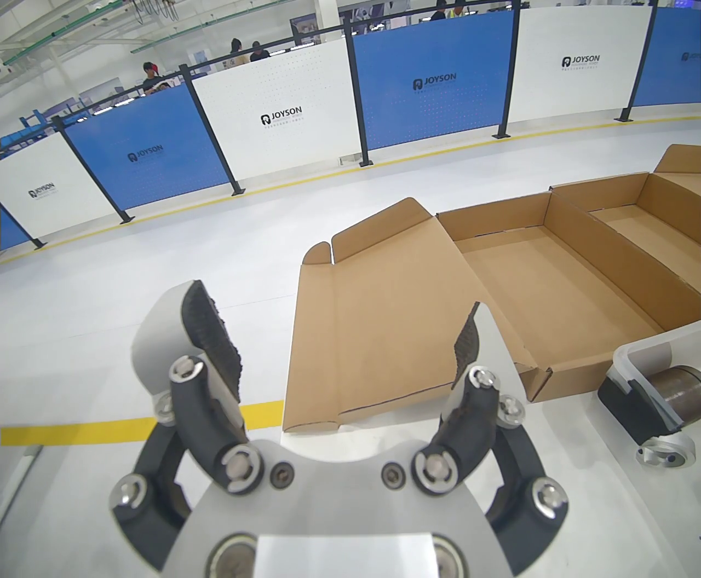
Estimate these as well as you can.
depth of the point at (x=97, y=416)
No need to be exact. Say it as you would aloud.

One hundred twelve centimetres.

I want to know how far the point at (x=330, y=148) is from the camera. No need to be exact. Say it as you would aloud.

Two hundred seventy-five centimetres.

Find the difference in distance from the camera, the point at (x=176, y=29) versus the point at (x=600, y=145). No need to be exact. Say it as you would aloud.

Fifty centimetres.

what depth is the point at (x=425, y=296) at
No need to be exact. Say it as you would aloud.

Thirty-five centimetres.

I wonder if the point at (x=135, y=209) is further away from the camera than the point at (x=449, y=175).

Yes.

